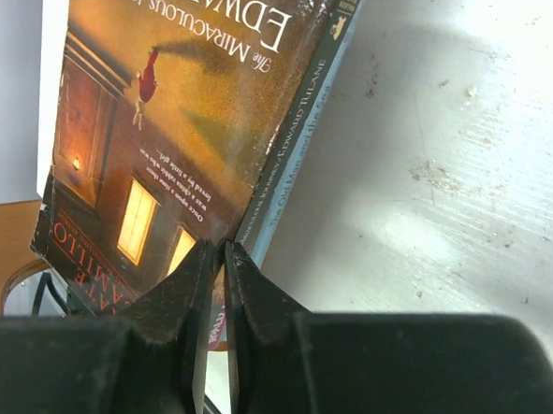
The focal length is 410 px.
The camera is separated from the spot at x=533, y=68 by 6.1 inches.
From the camera's viewpoint, the farther of the spot at x=227, y=386 and the spot at x=181, y=295 is the spot at x=227, y=386.
Of the spot at x=423, y=185 and the spot at x=309, y=213, the one sitting further away is the spot at x=309, y=213.
The z-distance from the camera to the spot at x=101, y=308 is 8.3 inches.
Seen from the camera, the spot at x=388, y=35 lies at a depth of 7.3 inches.
Measured in 3D, the distance from the spot at x=309, y=213 to the spot at x=227, y=386 is 6.1 inches.
